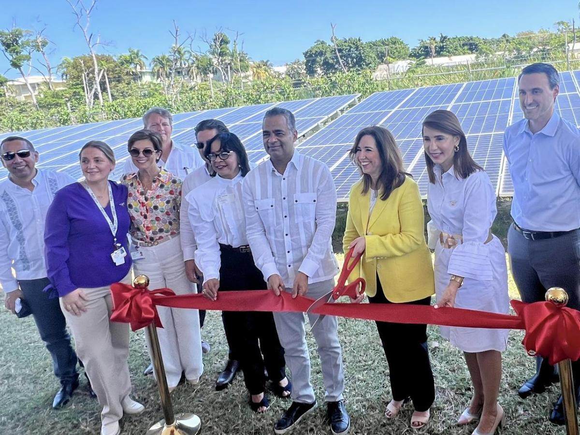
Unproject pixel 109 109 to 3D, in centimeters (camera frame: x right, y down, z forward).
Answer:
(-815, -488, 2166)

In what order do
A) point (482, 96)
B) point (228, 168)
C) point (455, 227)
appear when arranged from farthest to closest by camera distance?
1. point (482, 96)
2. point (228, 168)
3. point (455, 227)

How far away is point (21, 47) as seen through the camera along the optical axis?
955 inches

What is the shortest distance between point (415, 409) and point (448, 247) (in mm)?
1153

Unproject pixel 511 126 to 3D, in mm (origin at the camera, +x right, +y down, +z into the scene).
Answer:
(1418, -580, 3068)

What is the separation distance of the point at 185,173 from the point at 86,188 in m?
1.39

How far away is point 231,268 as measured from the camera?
315cm

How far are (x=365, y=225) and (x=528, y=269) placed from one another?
1.09m

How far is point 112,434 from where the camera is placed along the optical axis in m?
3.33

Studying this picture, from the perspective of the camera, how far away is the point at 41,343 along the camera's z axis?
4.94m

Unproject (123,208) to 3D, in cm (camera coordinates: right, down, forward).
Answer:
(-111, -6, 319)

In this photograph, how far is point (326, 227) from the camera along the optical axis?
9.32 feet

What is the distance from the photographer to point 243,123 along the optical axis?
9680 millimetres

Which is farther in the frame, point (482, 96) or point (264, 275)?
point (482, 96)

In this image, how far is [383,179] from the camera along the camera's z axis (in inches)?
105

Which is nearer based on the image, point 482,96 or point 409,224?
point 409,224

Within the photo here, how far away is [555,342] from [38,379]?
409 cm

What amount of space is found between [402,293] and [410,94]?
8.50 meters

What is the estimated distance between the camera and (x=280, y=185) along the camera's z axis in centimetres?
285

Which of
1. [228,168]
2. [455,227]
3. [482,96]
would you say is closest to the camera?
[455,227]

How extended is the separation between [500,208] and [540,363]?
4463mm

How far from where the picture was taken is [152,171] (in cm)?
329

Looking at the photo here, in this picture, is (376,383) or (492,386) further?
(376,383)
